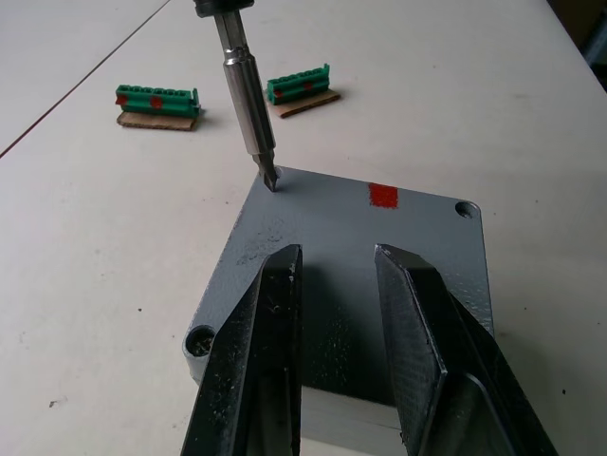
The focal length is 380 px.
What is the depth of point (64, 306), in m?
0.151
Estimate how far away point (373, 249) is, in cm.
10.9
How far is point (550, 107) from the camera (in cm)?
27.3
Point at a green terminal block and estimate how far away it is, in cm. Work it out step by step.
Location: (285, 89)
Edge pixels: (296, 74), (303, 97)
Span in pixels = sqrt((303 - 296)^2 + (97 - 74)^2) = 24 px
Real span ≈ 1.5 cm
Distance from the camera = focal length * real span / span in pixels = 380 * 1.5 / 24 = 23.8 cm
